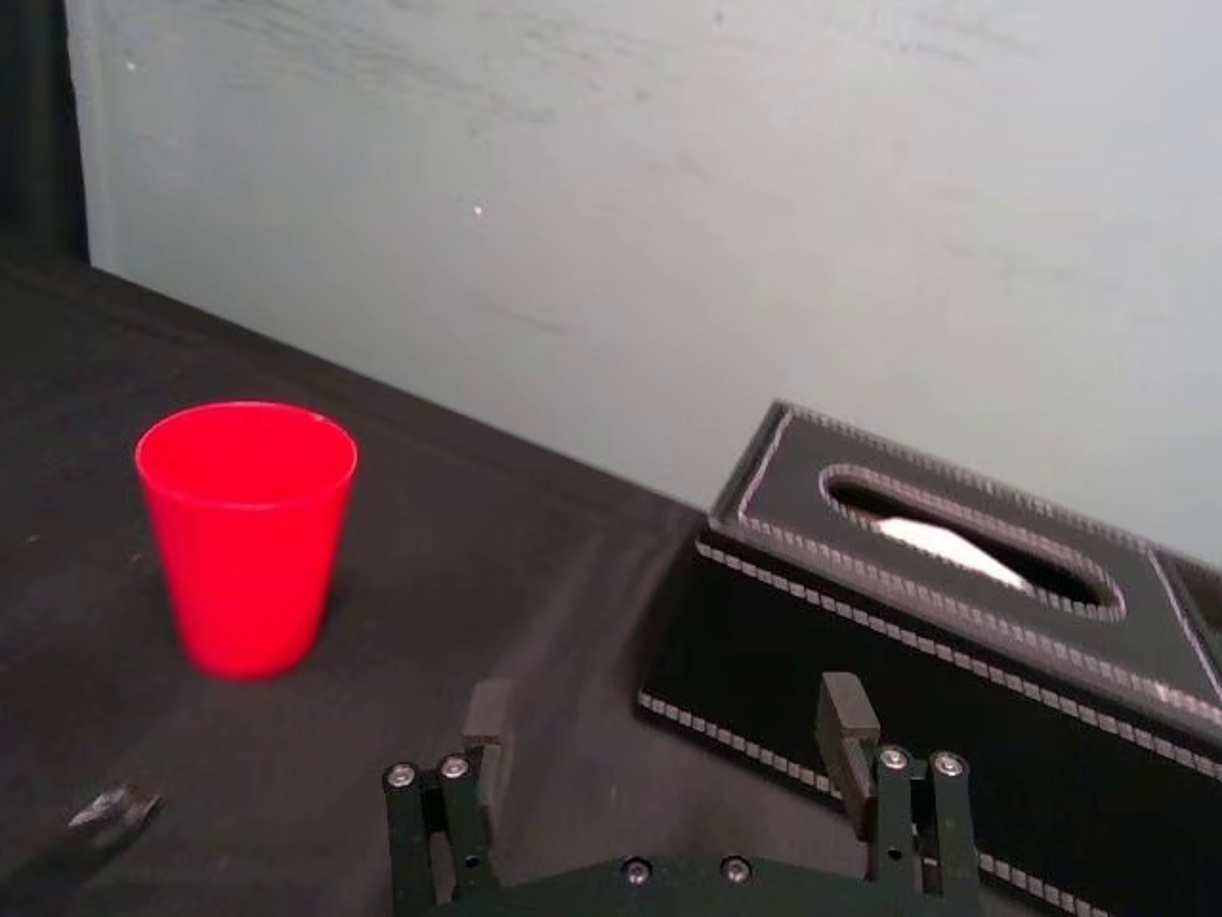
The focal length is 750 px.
- Can you estimate how wide the red cup actually is?
(A) 245 millimetres
(B) 28 millimetres
(C) 119 millimetres
(D) 57 millimetres
- D
- depth from camera for the red cup
(A) 355 millimetres
(B) 221 millimetres
- B
- Report the longest visible dimension of the red cup.
(A) 160 millimetres
(B) 95 millimetres
- B
